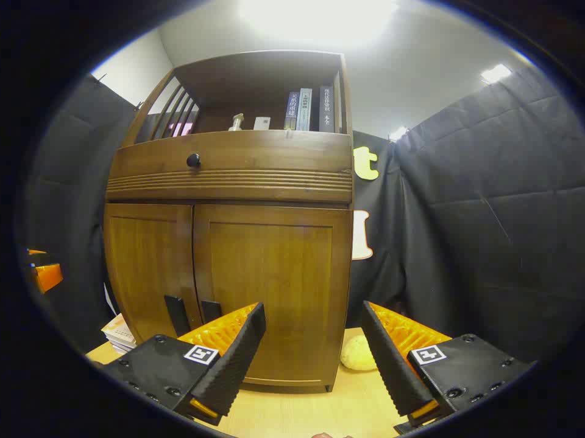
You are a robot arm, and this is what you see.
(1) Is point (325, 157) nearer to the point the photo was taken from than point (414, 134)?
Solution: Yep.
(2) How far is point (264, 185) from where the picture was taken (cm)?
Solution: The camera depth at point (264, 185) is 30.4 centimeters.
(3) Using depth, how far is point (165, 125) from point (325, 157) (cm)?
Solution: The distance from point (165, 125) to point (325, 157) is 62.3 centimeters.
(4) What's the camera's distance to point (361, 198) (cm)?
Solution: Relative to the camera, point (361, 198) sits at a depth of 118.7 centimeters.
(5) Can you tell me whether point (397, 188) or point (165, 125) is closer to the camera?
Solution: Measured from the camera, the closer of point (397, 188) and point (165, 125) is point (165, 125).
